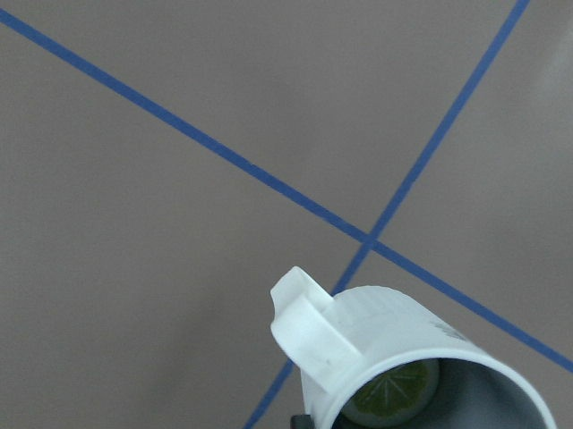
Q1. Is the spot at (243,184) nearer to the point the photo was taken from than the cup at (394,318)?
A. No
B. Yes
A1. A

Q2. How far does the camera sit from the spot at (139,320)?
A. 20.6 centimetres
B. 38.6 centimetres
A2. B

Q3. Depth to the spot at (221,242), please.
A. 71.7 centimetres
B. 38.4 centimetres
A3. B

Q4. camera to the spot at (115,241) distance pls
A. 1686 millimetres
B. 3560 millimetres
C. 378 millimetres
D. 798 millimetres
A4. C

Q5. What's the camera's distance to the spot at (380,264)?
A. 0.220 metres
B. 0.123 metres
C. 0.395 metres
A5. C

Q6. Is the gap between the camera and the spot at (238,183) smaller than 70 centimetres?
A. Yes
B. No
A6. A

